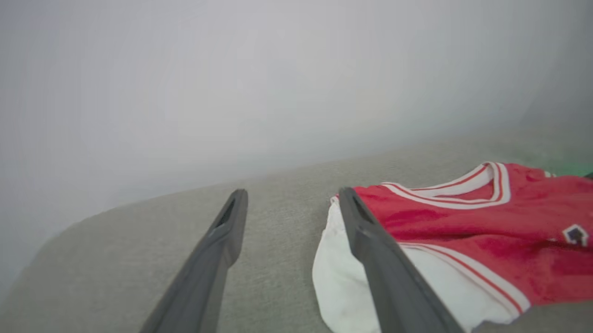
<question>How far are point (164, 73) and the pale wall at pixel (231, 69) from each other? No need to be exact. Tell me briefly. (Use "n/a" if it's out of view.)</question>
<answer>roughly 4 in</answer>
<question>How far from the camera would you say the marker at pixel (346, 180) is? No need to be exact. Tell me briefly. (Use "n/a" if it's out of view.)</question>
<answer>n/a</answer>
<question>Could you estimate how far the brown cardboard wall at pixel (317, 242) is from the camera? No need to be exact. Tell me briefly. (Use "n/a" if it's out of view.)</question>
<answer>n/a</answer>
